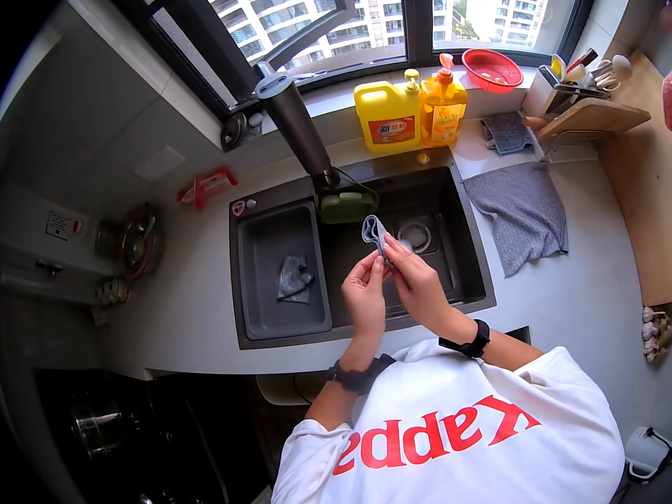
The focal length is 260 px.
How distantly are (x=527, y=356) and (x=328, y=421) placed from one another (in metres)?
0.317

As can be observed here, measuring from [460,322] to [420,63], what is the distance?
25.88 inches

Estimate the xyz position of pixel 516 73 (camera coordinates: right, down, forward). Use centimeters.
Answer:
(46.9, -49.4, 44.4)

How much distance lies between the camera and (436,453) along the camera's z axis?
0.587ft

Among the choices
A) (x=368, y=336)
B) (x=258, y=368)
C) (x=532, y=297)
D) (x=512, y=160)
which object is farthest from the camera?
(x=258, y=368)

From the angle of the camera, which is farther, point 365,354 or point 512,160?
point 512,160

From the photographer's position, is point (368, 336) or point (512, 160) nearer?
point (368, 336)

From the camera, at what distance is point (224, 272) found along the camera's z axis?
0.857 m

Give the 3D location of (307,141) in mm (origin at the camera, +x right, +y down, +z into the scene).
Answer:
(-31, -113, 248)

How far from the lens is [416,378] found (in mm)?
313

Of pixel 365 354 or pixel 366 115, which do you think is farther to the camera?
pixel 366 115

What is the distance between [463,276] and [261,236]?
2.202ft

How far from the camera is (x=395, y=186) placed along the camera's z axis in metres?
0.702

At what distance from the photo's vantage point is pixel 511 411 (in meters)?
0.173

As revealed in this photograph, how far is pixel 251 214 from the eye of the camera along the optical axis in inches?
29.26

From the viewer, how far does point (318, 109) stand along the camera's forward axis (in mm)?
642

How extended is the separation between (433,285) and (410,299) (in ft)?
0.119

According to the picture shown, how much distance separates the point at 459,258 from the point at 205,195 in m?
0.822

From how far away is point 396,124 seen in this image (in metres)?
0.543

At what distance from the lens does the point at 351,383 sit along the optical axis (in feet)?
1.122

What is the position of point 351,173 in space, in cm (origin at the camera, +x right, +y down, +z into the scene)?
(4.1, -22.0, 70.7)

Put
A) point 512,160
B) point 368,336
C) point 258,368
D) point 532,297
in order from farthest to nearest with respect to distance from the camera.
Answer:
point 258,368, point 512,160, point 532,297, point 368,336

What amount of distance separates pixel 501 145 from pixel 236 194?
0.816 m
